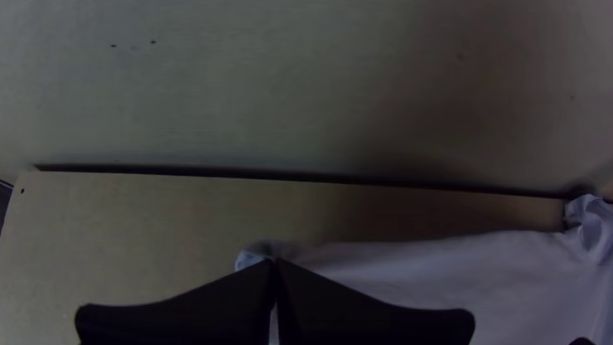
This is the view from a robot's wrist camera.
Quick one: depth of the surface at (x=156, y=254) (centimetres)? I'd say 21.2cm.
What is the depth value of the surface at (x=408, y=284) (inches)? I'd say 8.4in.
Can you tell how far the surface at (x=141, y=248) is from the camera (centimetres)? It's roughly 21.2cm from the lens.
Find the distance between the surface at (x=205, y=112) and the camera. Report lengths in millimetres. Depth: 205mm.
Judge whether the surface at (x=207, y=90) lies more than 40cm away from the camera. No.
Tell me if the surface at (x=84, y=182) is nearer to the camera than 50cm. Yes.
